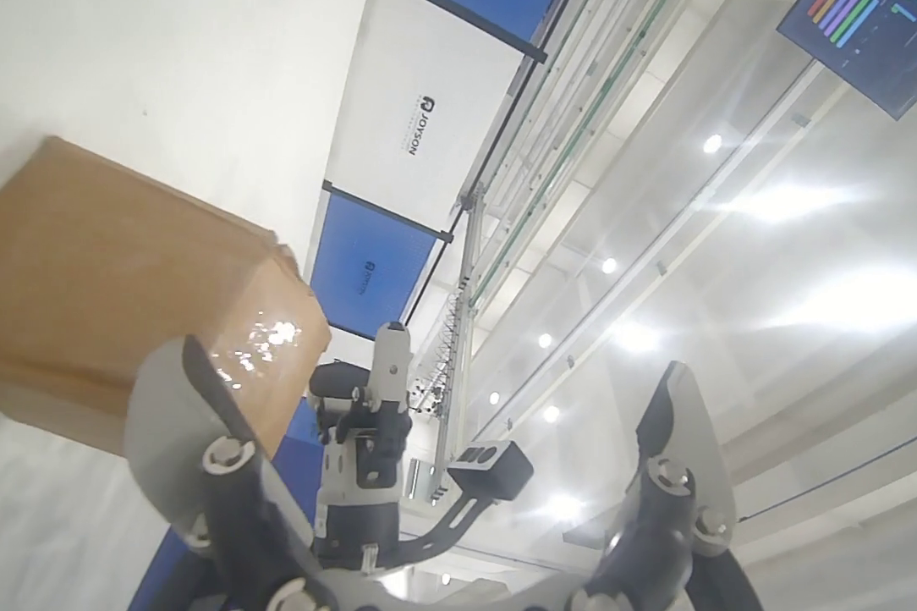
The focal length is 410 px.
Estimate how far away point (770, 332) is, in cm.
406.5
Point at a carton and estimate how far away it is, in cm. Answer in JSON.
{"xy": [101, 298], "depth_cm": 11.6}
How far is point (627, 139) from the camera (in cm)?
491.4
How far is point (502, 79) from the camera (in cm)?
262.3
